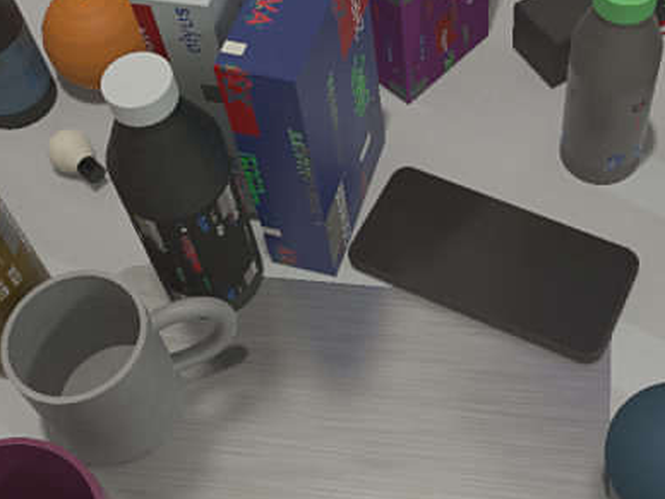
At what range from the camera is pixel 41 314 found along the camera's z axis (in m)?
0.53

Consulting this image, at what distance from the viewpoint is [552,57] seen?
2.029ft

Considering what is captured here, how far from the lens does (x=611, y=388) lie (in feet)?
1.79

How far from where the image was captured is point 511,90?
0.65 metres

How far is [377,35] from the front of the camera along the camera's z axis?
615mm

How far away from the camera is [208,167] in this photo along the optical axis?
1.609ft

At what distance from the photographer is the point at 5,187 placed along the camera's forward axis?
2.126 feet
